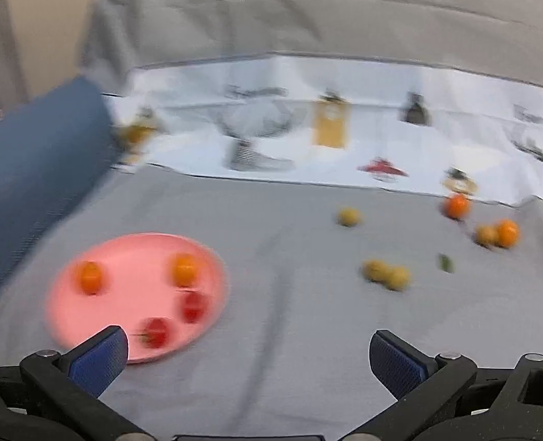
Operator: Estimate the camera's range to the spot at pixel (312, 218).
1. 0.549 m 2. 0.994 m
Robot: 1. 0.549 m
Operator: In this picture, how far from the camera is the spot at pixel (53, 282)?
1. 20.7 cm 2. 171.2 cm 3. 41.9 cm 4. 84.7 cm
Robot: 3. 41.9 cm
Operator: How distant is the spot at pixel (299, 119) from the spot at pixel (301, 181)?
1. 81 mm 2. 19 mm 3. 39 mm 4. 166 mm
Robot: 4. 166 mm
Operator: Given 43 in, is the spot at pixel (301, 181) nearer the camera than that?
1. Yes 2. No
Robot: 1. Yes
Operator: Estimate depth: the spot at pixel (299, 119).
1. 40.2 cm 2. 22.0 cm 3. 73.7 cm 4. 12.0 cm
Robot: 3. 73.7 cm
